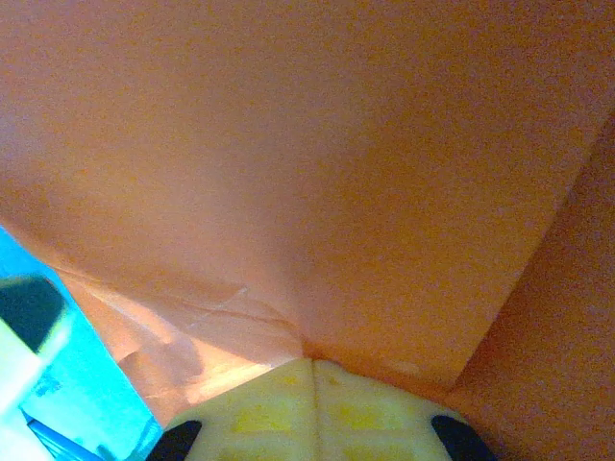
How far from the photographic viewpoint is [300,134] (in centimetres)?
8.0

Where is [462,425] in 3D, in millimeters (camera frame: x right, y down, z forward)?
(25, 32, 61)

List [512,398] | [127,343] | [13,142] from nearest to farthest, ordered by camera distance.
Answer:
[512,398], [13,142], [127,343]

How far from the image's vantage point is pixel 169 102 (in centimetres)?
9.0

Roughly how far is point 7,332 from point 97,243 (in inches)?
1.70

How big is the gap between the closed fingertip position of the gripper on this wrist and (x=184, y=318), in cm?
5.0

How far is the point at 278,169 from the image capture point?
0.08 metres

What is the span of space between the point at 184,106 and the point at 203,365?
8.4cm

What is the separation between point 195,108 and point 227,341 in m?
0.07

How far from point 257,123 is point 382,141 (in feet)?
0.09

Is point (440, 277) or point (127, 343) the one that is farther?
point (127, 343)

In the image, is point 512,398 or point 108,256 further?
point 108,256

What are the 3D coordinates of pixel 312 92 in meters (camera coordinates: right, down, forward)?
(0.001, -0.028, 0.076)

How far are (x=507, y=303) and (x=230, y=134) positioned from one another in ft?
0.23

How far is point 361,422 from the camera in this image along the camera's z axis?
2.52 inches

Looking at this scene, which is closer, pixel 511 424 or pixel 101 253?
pixel 511 424

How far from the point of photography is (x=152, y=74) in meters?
0.09

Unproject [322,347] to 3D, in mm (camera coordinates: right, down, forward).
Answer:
(3, 29, 95)

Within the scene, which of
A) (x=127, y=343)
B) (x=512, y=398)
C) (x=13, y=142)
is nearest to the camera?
(x=512, y=398)

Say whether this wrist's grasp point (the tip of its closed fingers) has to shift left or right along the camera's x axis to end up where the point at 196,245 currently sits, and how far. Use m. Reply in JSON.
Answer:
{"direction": "left", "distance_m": 0.033}

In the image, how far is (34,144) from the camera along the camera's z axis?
0.12 metres

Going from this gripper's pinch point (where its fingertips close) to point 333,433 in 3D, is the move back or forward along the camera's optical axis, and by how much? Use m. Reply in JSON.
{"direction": "back", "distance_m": 0.033}

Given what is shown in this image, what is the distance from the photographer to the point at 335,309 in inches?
3.54

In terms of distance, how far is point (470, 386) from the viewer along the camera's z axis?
7.9 centimetres

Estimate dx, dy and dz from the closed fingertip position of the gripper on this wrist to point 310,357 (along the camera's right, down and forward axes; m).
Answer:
(-0.002, -0.003, 0.005)

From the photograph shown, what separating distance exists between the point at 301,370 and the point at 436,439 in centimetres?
3.3

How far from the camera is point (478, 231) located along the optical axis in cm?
7.4
